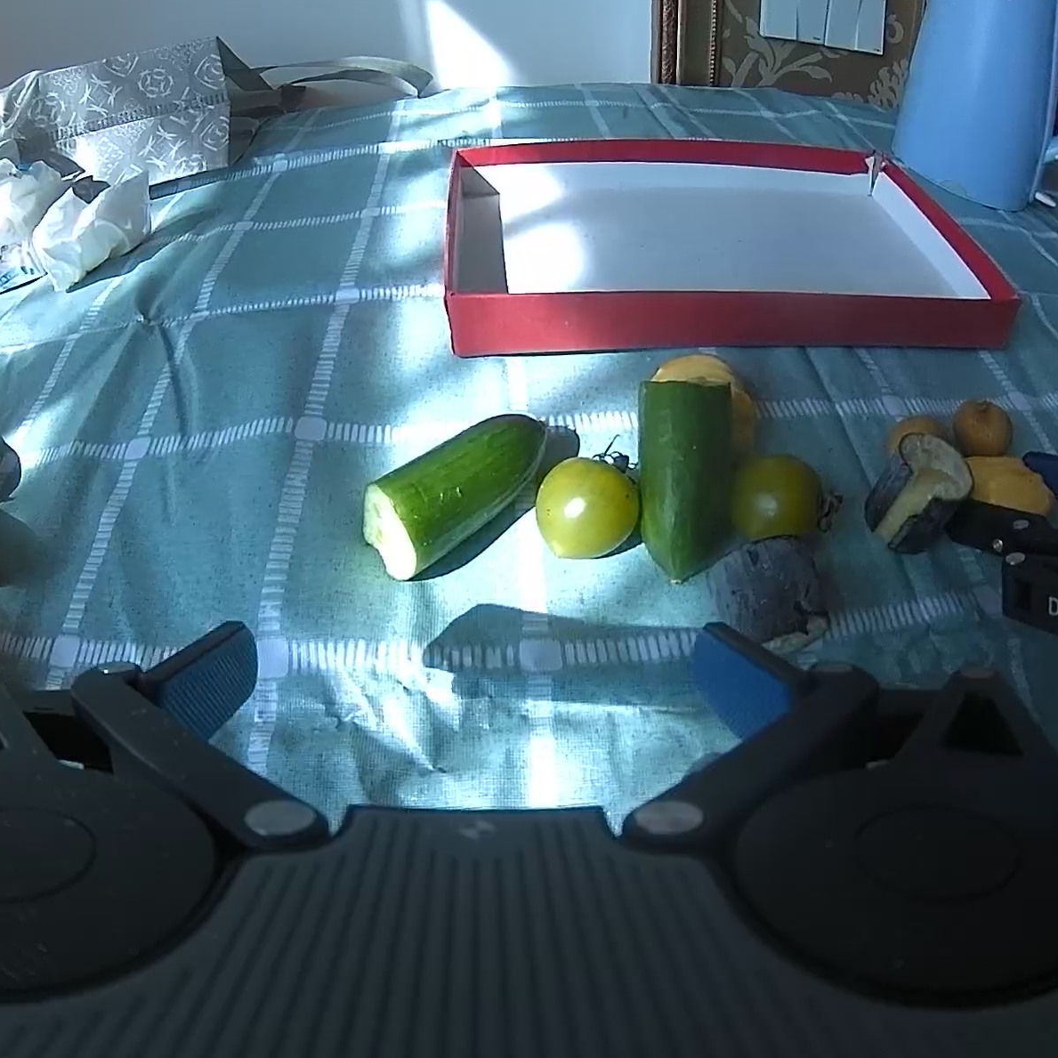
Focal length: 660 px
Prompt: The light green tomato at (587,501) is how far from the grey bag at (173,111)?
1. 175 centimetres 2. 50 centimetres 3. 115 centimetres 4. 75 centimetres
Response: 2

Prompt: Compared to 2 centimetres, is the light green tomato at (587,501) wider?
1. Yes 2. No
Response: 1

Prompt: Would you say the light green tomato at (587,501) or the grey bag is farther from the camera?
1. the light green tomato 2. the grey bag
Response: 2

